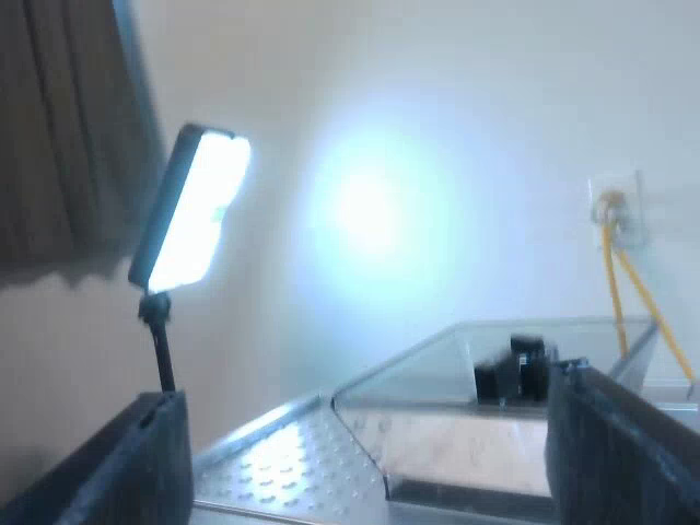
the depth at point column 199, row 304 (m)? That's 1.66 m.
Point column 257, row 46 is it farther from camera than point column 588, row 36? yep
how far away is point column 509, row 44 from the camera in this shot
Use m. Somewhere near 1.20 m.
I need to know which of point column 501, row 337 and point column 421, row 33 is farther from the camera. Point column 421, row 33 is the more distant one.
Kindly provide the distance between point column 257, row 46 and point column 501, row 337. Use m. My estimate is 1.22 m.
Please determine how far apart point column 588, row 36 and point column 421, row 33 are. Use m. Somewhere around 0.31 m.
Along the viewing direction, how far away is point column 545, row 216 (m)? It's roughly 1.20 m from the lens.
how far between point column 509, row 44 and point column 545, row 216
Use m. That's roughly 0.31 m.
